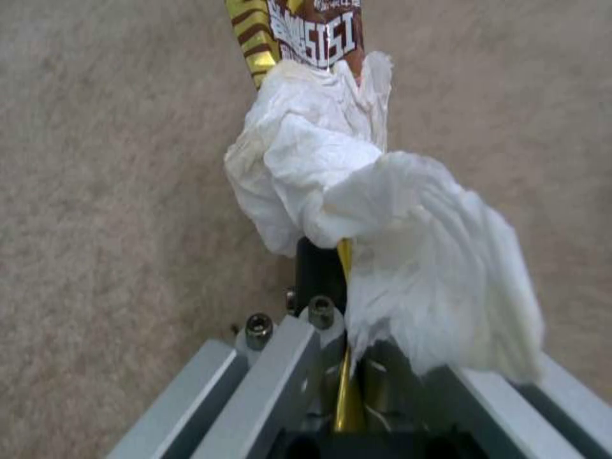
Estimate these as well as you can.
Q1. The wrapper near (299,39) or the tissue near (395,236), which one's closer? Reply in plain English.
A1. That's the tissue.

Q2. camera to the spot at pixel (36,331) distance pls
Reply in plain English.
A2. Estimated at 12.8 centimetres.

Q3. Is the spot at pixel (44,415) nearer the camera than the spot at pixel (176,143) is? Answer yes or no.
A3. yes

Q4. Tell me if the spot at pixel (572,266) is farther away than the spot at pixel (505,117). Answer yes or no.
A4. no

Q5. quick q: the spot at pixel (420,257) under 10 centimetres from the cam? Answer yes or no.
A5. yes

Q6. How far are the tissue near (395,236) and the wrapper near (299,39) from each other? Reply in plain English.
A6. ~8.2 centimetres

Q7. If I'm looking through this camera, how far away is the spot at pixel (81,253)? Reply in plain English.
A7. About 14.5 centimetres from the camera.

